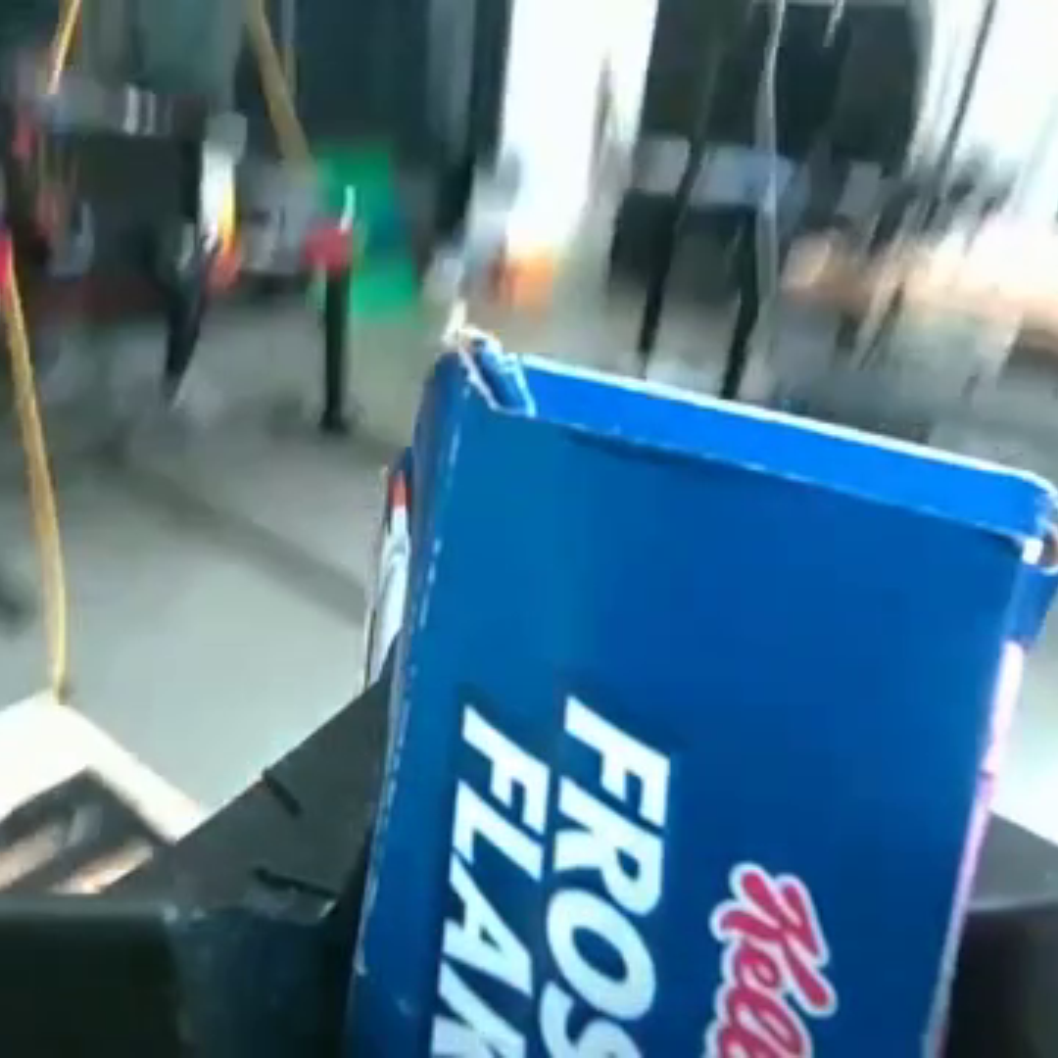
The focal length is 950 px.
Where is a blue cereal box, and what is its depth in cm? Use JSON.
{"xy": [730, 589], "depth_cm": 5.7}
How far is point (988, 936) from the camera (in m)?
0.05
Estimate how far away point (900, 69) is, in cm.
294.5
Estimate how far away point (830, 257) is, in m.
3.31
